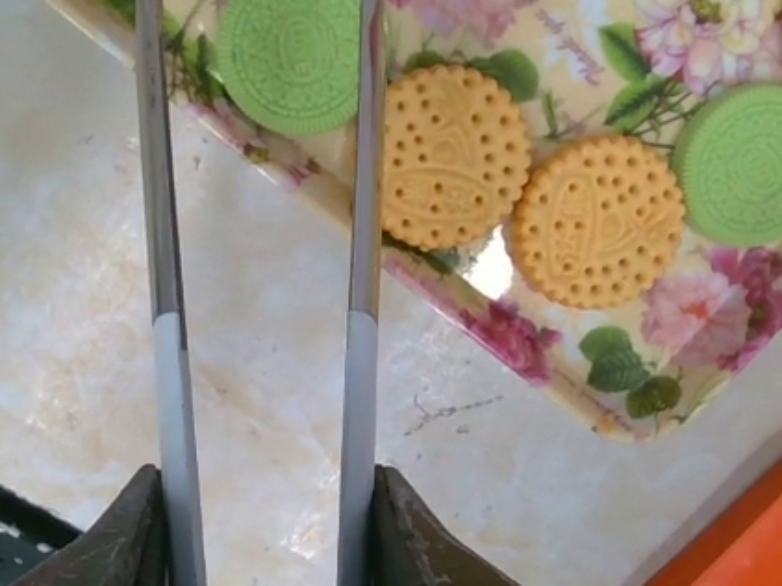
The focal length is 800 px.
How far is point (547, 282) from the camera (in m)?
0.23
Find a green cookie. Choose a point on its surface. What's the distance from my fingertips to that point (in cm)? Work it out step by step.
Where the fingertips would meet: at (279, 483), depth ≈ 14.9 cm
Green cookie: at (755, 143), depth ≈ 21.9 cm
Ahead = object depth − fingertip depth = 21.9 − 14.9 = 7.0 cm
Right of the fingertips ≈ 12.9 cm
Down from the fingertips ≈ -8.3 cm
Total distance = √(ahead² + right² + down²) = √(7.0² + 12.9² + (-8.3)²) = 16.9 cm
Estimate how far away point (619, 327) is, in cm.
24.3
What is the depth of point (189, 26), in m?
0.21
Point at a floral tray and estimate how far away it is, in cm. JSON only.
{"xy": [608, 34], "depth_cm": 21.6}
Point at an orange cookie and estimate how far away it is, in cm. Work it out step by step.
Location: (597, 217)
Edges: (559, 303), (639, 142)
Span in pixels = √((639 − 559)² + (303 − 142)²) = 180 px
Real span ≈ 4.8 cm
Depth = focal length × real span ÷ span in pixels = 800 × 4.8 ÷ 180 = 21.3 cm
